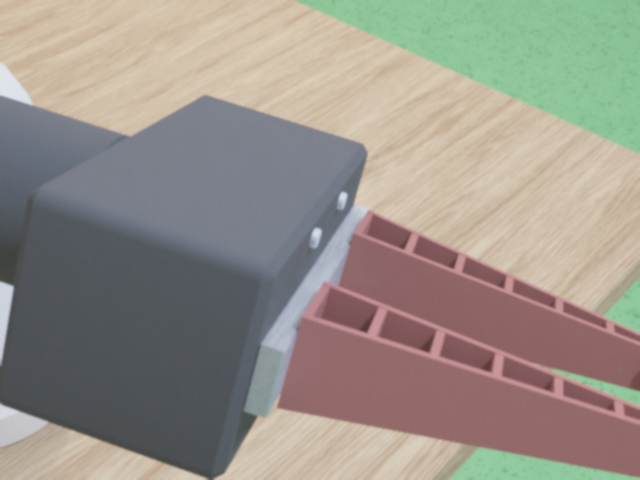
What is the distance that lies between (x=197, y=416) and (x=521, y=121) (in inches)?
33.37

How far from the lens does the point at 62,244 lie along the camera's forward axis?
0.230 meters

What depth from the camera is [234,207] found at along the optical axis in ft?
0.814

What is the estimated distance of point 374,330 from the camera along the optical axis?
247 mm

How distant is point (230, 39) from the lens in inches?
44.88

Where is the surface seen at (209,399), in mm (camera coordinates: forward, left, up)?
(234, 25, -35)

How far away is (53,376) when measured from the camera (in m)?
0.241

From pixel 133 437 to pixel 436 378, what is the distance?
7.1 cm

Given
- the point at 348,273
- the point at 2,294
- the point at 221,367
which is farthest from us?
the point at 2,294

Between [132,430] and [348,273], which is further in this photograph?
[348,273]

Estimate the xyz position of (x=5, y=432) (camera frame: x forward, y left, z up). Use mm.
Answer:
(703, 210, -129)

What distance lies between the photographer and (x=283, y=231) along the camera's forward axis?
0.794 feet

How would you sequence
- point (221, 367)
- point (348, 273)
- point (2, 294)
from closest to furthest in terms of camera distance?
point (221, 367)
point (348, 273)
point (2, 294)

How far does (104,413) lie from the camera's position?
0.241m

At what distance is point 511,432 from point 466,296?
0.191 feet

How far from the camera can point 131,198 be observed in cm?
23.7

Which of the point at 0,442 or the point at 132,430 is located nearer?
the point at 132,430

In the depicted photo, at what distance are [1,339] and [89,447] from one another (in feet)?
0.313

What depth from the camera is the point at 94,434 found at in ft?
0.799

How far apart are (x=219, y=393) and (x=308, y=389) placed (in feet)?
0.079

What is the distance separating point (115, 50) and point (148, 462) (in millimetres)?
546

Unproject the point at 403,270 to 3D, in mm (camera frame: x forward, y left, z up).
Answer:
(300, -24, -9)
